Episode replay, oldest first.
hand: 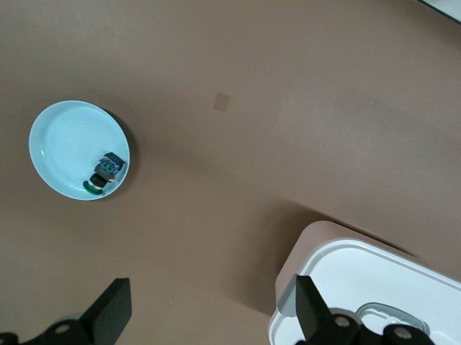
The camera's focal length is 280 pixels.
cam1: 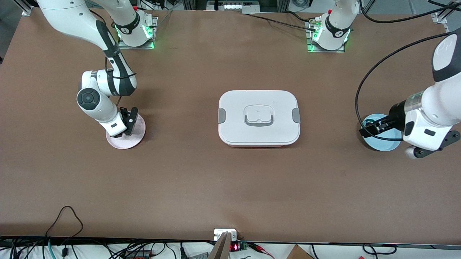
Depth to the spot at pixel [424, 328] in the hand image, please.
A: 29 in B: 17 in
B

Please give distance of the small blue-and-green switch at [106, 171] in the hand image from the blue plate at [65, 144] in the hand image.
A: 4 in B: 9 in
A

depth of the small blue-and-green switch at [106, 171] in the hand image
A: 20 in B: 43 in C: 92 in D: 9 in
A

